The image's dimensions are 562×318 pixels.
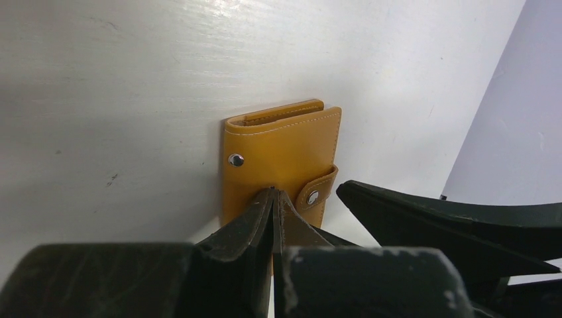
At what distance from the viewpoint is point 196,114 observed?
116 mm

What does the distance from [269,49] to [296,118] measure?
1.37 inches

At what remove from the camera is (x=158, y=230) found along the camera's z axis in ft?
0.41

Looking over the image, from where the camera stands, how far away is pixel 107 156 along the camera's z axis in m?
0.10

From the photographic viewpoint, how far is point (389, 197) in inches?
6.26

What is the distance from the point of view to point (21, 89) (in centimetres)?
7.5

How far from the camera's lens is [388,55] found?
21.3cm

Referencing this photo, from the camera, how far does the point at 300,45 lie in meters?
0.14

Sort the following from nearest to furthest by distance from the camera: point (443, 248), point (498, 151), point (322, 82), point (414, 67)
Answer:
point (443, 248) < point (322, 82) < point (414, 67) < point (498, 151)

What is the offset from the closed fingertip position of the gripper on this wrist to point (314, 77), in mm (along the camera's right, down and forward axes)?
(21, -64, 10)

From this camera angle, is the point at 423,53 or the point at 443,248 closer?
the point at 443,248

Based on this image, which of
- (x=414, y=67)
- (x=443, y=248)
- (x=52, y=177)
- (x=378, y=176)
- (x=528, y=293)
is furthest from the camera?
(x=378, y=176)

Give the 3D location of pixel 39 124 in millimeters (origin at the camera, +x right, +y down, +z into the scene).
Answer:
(-69, -11, 80)

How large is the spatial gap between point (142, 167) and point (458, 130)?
54.0cm

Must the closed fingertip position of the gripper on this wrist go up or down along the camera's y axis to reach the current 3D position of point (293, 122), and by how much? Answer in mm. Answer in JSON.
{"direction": "up", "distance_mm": 36}

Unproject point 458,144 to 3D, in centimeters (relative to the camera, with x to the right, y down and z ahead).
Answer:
(33.8, -3.6, 55.4)

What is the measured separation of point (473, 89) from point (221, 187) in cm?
48.6

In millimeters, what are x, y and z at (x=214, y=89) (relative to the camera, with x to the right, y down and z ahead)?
(-29, -30, 117)

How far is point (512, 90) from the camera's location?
21.82 inches

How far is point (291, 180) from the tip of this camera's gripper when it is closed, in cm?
1.4

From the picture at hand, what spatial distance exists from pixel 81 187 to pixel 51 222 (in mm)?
14

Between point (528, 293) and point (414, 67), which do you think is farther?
point (414, 67)

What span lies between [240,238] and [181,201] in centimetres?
5.5

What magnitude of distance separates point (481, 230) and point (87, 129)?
163 millimetres

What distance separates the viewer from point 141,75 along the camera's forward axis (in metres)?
0.10

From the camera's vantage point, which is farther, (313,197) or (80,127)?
(313,197)

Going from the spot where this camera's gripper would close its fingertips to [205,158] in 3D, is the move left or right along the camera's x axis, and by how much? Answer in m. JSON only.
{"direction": "left", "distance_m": 0.031}
